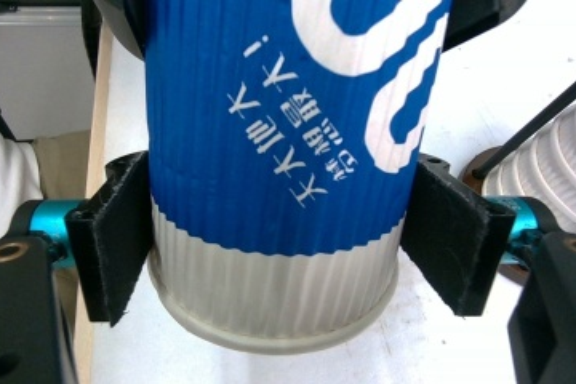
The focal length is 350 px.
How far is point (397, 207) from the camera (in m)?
0.085
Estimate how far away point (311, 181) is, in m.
0.072
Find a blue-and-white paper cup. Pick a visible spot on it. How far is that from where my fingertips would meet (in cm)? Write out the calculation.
Where the fingertips would meet: at (272, 211), depth ≈ 11.2 cm
Blue-and-white paper cup: at (290, 82), depth ≈ 6.5 cm
Forward = object depth − fingertip depth = 6.5 − 11.2 = -4.7 cm
Right of the fingertips ≈ 0.0 cm
Down from the fingertips ≈ -2.7 cm
Straight-line distance = √(forward² + right² + down²) = √((-4.7)² + 0.0² + (-2.7)²) = 5.4 cm
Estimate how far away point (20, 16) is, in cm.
126.7
